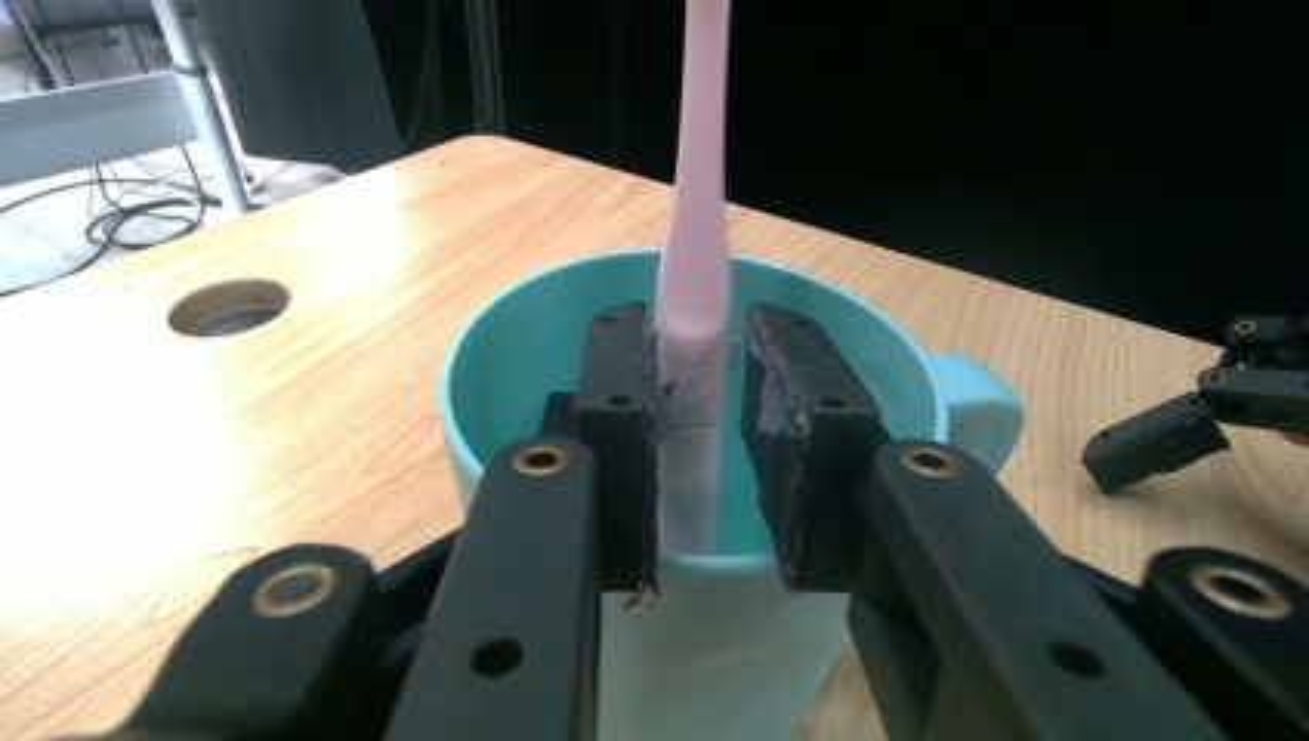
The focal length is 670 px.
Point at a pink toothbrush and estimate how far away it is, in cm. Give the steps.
Location: (693, 297)
Endpoints: (659, 276), (730, 276)
Size in the image = 730 - 659 = 71 px
Real size: about 1.0 cm
Depth = focal length * real size / size in the image = 670 * 1.0 / 71 = 9.4 cm
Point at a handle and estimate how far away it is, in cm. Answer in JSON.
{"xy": [983, 409], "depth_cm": 13.6}
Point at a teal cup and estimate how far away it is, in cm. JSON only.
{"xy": [714, 659], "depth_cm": 9.3}
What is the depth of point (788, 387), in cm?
8.6
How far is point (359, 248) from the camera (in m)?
0.35
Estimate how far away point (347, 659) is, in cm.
5.4
